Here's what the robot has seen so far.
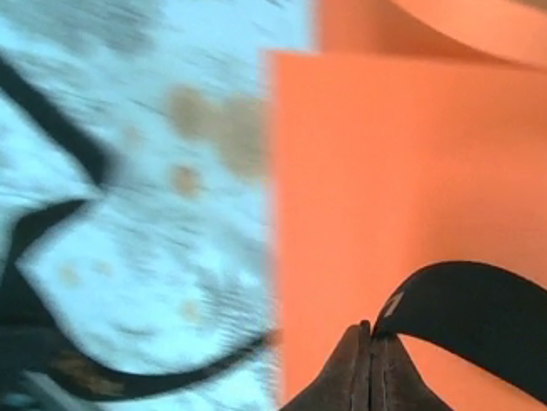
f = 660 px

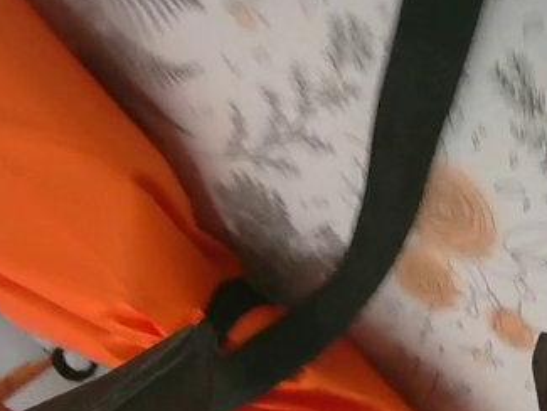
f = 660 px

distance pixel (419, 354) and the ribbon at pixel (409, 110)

Roughly 13.3 cm.

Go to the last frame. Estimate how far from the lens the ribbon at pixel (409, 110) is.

Roughly 20.1 cm.

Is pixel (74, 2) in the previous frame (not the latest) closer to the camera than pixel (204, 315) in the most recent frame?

No.

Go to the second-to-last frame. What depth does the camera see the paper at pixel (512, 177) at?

Roughly 19.9 cm.

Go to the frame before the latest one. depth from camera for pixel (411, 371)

Roughly 11.0 cm.

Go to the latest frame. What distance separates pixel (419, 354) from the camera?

Roughly 28.9 cm.

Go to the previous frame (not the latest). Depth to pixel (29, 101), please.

Roughly 45.7 cm.

